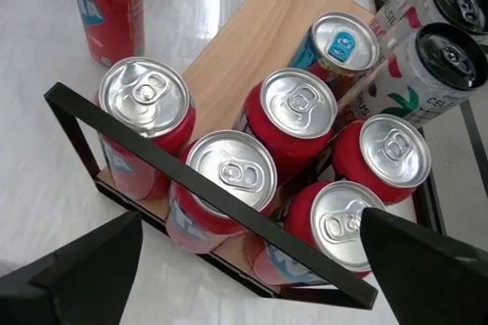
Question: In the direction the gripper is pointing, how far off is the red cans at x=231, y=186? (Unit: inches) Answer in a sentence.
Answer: The remaining forward travel before the fingers are even with the red cans at x=231, y=186 is 2.9 in.

